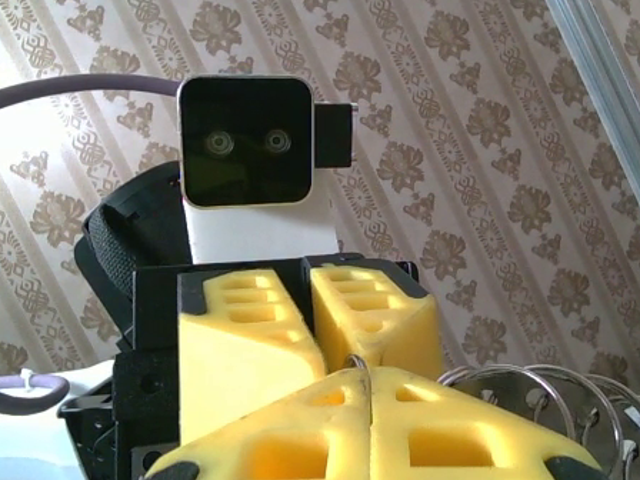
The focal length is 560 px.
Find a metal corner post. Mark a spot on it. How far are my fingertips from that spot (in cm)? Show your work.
Where the fingertips would meet: at (369, 395), depth: about 9.3 cm
Metal corner post: at (605, 75), depth: about 78.8 cm
Forward = object depth - fingertip depth = 78.8 - 9.3 = 69.5 cm
Right of the fingertips: about 34.3 cm
Down from the fingertips: about -18.8 cm
Total distance = sqrt(forward^2 + right^2 + down^2) = sqrt(69.5^2 + 34.3^2 + (-18.8)^2) = 79.8 cm
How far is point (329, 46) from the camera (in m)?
0.76
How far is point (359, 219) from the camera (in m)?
0.76
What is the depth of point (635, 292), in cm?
82.1
